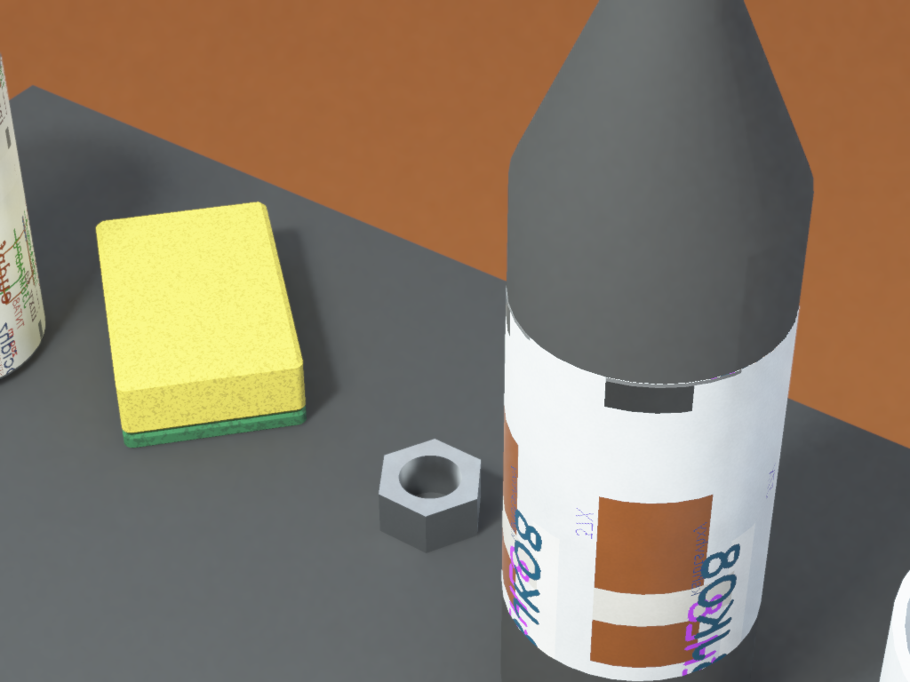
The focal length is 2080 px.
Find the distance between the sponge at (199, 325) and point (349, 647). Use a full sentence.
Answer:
Taking depth into account, the sponge at (199, 325) and point (349, 647) are 139 mm apart.
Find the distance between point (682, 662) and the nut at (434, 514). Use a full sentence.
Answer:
Taking depth into account, point (682, 662) and the nut at (434, 514) are 117 mm apart.
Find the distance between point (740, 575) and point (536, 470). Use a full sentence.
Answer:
Taking depth into account, point (740, 575) and point (536, 470) are 68 mm apart.
